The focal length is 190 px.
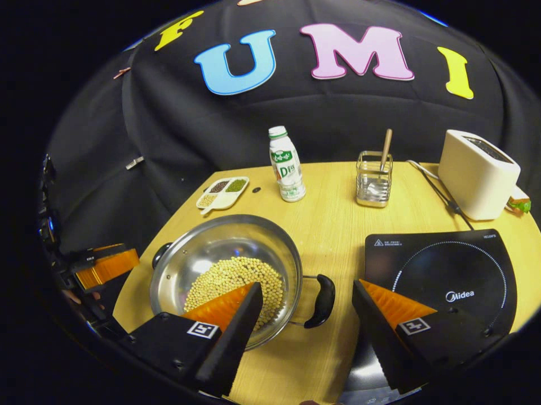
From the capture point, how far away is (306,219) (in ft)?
1.278

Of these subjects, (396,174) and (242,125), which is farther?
(242,125)

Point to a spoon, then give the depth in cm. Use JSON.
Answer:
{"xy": [373, 183], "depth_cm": 32.8}

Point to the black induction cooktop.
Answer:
(451,275)

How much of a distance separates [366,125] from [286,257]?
1.963ft

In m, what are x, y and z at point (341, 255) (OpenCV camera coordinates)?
(0.122, 0.106, 0.285)

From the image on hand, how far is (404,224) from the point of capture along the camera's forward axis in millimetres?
285

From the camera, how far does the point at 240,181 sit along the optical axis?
596 mm

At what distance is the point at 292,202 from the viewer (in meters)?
0.453

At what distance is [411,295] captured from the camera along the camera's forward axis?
0.457 ft

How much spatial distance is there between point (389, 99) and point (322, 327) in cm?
75.7

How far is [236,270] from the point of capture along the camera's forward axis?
311 mm

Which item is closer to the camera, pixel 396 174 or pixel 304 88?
pixel 396 174

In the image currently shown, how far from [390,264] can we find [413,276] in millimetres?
40

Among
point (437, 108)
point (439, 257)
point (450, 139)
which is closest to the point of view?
point (439, 257)

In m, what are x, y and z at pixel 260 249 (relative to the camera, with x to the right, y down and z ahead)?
(-0.020, 0.097, 0.319)

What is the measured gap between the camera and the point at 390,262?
0.191 m

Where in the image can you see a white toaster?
[476,174]

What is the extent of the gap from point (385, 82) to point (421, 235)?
23.73 inches

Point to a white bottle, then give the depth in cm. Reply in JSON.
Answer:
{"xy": [287, 166], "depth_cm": 39.2}

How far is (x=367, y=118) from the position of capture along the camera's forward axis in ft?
1.704
